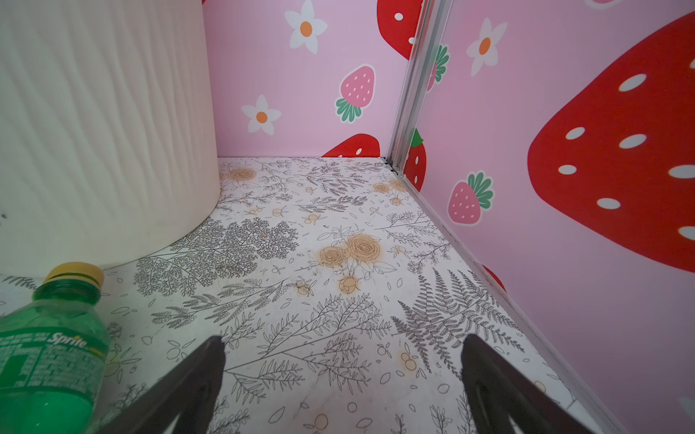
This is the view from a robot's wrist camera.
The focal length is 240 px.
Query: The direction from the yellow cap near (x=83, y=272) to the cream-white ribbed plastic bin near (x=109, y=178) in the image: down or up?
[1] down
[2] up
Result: [2]
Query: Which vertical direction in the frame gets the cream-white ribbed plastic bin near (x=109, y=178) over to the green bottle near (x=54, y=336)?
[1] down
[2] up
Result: [1]
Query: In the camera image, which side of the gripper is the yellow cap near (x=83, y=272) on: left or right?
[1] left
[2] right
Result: [1]
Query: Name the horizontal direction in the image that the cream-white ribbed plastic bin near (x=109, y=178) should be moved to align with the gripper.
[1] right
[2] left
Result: [1]
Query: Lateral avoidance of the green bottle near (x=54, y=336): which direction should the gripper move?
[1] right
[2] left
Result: [1]
